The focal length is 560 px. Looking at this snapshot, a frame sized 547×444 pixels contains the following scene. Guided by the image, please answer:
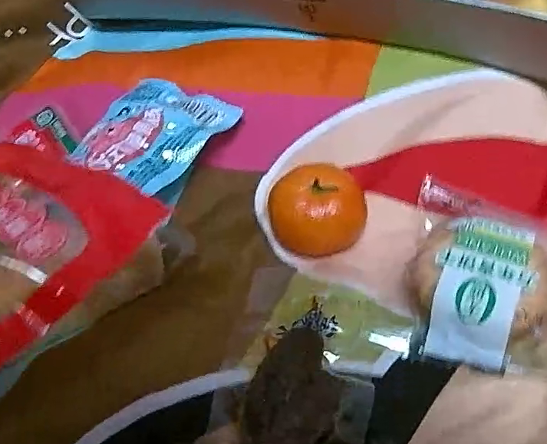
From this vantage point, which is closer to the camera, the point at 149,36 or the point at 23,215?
the point at 23,215

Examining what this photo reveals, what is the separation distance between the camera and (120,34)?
34.0 cm

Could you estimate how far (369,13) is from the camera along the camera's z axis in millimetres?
248

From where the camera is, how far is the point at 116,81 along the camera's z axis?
28.8 cm

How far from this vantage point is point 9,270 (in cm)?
13.1

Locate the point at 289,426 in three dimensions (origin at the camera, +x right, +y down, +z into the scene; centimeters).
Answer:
(0.4, 5.2, 13.8)

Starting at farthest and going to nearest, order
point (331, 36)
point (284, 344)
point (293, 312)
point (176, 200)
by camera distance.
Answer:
point (331, 36), point (176, 200), point (293, 312), point (284, 344)

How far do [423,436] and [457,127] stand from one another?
13.5cm

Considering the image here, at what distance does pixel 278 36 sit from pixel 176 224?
115 mm

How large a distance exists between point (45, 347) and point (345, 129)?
6.02 inches

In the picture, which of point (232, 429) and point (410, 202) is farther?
point (410, 202)

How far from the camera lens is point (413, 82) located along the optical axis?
247 mm

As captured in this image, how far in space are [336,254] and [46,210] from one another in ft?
0.369

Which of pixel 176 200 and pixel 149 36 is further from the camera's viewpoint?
pixel 149 36

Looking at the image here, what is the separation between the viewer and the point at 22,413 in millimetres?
157

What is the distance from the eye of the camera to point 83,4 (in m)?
0.332

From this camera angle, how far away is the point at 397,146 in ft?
0.777

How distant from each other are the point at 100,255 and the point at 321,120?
0.143 m

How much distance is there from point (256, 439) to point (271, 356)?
0.103ft

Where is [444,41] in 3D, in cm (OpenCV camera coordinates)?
(7.5, -8.4, 24.0)

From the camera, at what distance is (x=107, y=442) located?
0.150 m

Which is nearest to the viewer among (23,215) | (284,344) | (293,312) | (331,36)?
(23,215)

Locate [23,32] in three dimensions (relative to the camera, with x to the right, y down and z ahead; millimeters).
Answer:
(-159, -128, 329)
